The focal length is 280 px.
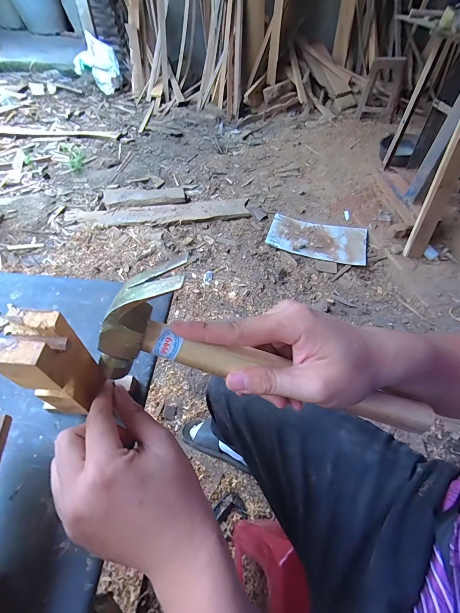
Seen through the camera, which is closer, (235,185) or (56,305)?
(56,305)

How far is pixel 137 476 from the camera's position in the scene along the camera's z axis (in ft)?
0.609

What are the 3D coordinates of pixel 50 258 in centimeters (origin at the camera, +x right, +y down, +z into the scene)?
(-90.3, -23.9, 142.2)

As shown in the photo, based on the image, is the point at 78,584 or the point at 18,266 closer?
the point at 78,584

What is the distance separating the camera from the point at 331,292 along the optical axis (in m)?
1.364

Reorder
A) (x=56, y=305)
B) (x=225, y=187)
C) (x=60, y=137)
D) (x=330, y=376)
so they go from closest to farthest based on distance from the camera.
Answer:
(x=330, y=376) → (x=56, y=305) → (x=225, y=187) → (x=60, y=137)

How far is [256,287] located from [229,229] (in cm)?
45.6

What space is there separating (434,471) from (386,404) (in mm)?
254

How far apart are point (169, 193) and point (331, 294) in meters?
1.127

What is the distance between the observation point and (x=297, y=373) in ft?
0.645

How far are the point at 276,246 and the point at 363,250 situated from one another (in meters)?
0.478

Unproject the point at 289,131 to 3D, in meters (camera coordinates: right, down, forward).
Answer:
(0.515, -1.520, 2.466)

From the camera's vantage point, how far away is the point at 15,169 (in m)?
1.957

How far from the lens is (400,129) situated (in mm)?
1568

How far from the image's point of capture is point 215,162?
7.019ft

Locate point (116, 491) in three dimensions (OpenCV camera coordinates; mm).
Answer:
(-72, 116, 178)

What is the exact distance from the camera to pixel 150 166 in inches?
81.34

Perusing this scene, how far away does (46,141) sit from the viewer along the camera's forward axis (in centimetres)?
222.5

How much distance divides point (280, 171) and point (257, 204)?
483mm

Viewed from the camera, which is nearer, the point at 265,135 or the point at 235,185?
the point at 235,185

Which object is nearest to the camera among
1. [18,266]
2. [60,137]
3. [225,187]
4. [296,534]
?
[296,534]

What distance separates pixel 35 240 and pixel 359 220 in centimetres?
180.6

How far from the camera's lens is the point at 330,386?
19.0cm
